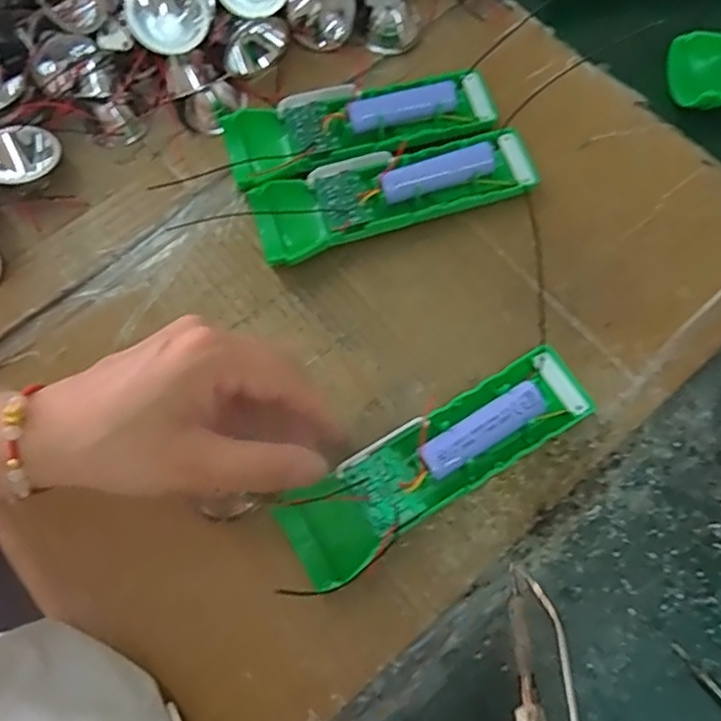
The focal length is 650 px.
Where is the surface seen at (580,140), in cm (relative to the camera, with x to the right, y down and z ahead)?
(13.1, -13.1, 37.5)

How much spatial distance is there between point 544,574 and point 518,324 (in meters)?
0.129

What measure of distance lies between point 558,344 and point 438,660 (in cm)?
16.9

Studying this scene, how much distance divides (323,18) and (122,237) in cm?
18.3

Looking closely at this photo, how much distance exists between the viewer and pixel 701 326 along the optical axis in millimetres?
334

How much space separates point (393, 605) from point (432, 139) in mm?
254

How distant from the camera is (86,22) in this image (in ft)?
1.252

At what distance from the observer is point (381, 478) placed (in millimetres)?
311

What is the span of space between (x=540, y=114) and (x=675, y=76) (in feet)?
0.288

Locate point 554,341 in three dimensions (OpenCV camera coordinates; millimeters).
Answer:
(105, -11, 346)

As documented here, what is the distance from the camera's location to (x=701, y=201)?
352mm

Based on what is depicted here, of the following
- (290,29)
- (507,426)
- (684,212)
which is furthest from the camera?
(290,29)

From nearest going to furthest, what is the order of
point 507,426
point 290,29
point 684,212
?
1. point 507,426
2. point 684,212
3. point 290,29

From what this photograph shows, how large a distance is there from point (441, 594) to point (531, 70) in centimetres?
31.2

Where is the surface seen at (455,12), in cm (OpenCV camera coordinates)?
(6.2, -22.7, 41.1)

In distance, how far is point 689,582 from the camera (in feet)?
1.011

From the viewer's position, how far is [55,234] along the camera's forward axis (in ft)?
1.255

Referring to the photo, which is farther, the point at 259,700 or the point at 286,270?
the point at 286,270

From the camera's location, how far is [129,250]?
0.382 m

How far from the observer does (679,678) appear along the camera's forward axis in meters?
0.298

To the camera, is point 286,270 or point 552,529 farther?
point 286,270

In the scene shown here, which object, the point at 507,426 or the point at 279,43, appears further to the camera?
the point at 279,43

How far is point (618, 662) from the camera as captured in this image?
0.999 ft
